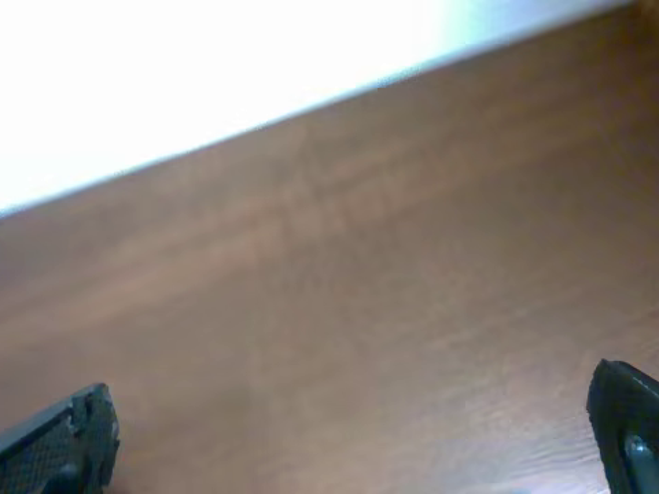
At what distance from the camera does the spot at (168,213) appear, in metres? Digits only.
0.463
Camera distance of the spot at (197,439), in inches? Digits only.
15.4
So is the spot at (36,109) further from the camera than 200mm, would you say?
yes
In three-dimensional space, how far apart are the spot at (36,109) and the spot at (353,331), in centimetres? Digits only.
33.1
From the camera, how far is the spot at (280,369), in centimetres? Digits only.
40.8
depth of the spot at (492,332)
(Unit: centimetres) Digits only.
41.2
